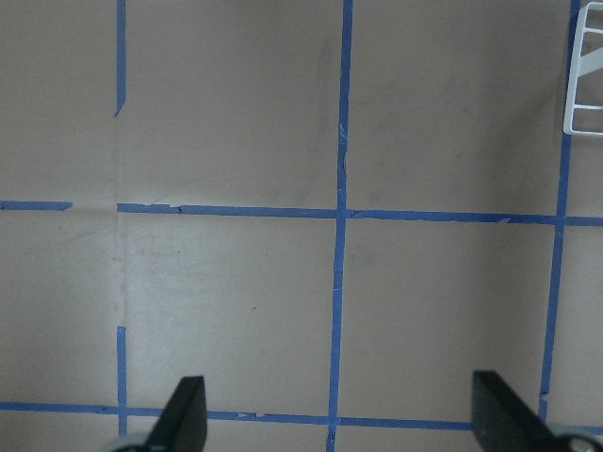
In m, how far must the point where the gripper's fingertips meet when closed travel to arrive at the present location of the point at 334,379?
0.36

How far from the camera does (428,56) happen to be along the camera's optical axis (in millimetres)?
465

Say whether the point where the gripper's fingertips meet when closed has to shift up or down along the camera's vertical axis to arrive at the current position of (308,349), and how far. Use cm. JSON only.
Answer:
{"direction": "down", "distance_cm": 8.3}

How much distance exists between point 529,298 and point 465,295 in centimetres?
7.0

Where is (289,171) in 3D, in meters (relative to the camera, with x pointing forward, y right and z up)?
(0.481, -0.015, 0.060)

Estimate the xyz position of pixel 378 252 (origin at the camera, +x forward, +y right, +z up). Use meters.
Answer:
(0.486, 0.083, -0.030)

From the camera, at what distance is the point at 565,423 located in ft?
1.63

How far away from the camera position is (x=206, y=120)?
478 mm

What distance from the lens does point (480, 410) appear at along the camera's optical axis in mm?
137

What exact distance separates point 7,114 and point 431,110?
1.533 feet

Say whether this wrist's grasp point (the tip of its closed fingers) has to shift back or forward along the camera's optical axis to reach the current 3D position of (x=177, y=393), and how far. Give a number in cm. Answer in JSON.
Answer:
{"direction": "back", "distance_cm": 2.7}

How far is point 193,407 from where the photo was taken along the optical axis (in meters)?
0.13

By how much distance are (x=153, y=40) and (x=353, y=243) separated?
309mm

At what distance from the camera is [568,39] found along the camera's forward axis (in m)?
0.46

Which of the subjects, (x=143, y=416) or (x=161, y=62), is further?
(x=143, y=416)

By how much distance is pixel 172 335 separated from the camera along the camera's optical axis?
503mm

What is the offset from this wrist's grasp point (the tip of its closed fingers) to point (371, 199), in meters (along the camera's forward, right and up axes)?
(0.321, 0.063, 0.087)

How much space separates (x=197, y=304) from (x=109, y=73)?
0.27m

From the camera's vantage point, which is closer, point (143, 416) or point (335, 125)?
point (335, 125)

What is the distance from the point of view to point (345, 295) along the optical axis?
1.614ft

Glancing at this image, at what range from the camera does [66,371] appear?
51.1cm

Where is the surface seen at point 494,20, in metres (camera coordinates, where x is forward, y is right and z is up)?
(0.459, 0.200, 0.217)

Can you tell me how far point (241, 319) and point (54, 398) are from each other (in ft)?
0.80

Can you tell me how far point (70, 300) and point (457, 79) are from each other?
0.50m
